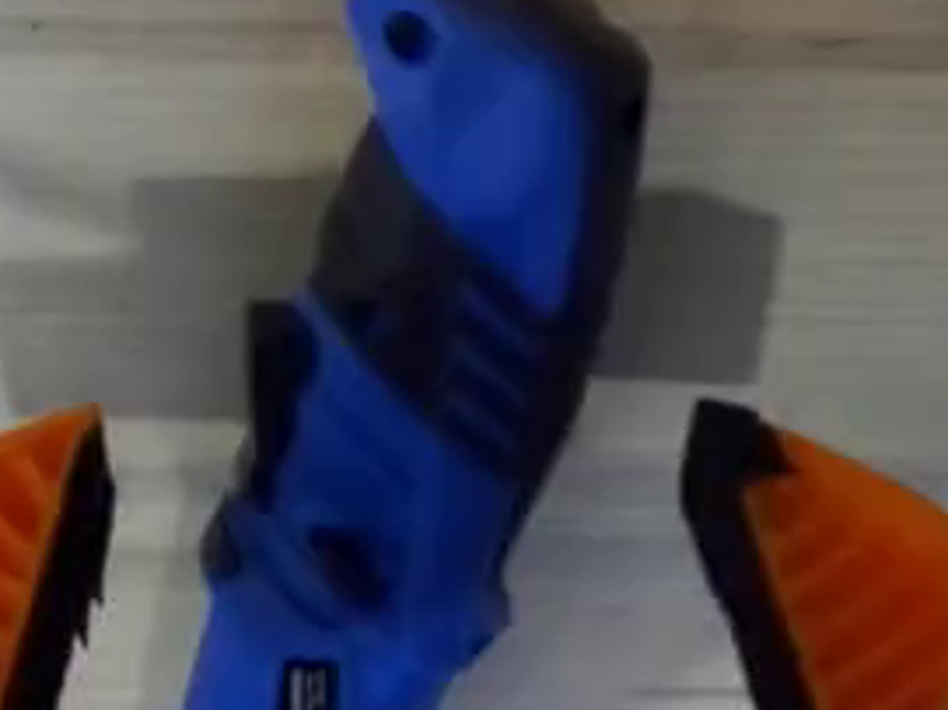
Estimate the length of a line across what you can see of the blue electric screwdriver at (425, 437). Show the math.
Actual size ≈ 4.8 cm
Edges: (252, 385), (547, 474)
Size in pixels = √((547 - 252)² + (474 - 385)²) = 308 px
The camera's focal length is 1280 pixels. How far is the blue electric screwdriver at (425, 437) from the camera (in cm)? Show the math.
Depth = focal length × actual size / size in pixels = 1280 × 4.8 / 308 = 19.9 cm
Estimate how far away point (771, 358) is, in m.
0.231
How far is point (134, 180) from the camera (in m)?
0.210
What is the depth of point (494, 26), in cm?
16.6
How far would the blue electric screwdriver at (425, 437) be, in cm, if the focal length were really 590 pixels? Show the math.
Depth = focal length × actual size / size in pixels = 590 × 4.8 / 308 = 9.2 cm
